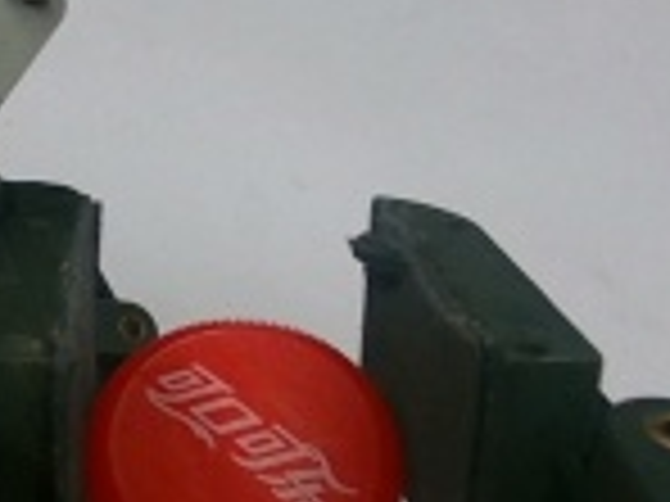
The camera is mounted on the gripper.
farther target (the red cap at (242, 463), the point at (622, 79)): point at (622, 79)
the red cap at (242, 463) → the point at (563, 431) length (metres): 0.030
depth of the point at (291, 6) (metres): 0.419
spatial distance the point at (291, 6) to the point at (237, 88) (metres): 0.055
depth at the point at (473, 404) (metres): 0.098
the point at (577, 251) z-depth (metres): 0.349
